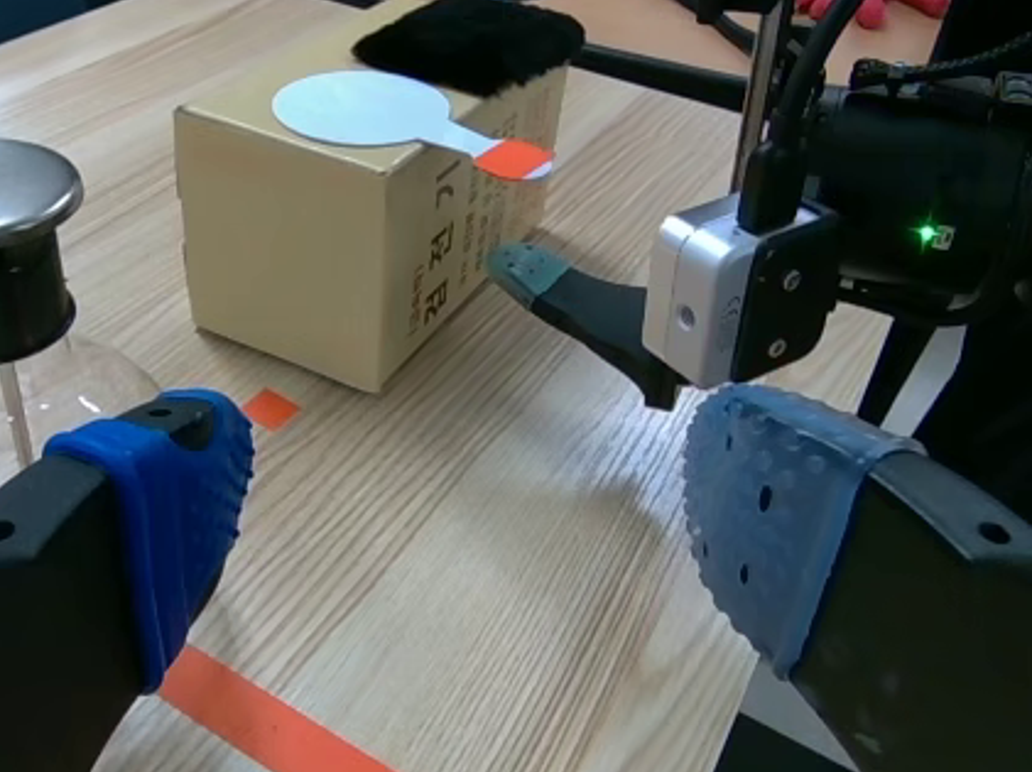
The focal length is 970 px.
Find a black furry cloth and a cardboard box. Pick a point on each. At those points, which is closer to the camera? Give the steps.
Black furry cloth: at (474, 42), depth ≈ 41.5 cm
Cardboard box: at (332, 256), depth ≈ 37.0 cm
Compare the depths: 37.0 < 41.5
Closer: cardboard box
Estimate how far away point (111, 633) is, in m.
0.108
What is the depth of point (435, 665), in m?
0.311
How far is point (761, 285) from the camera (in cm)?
23.4
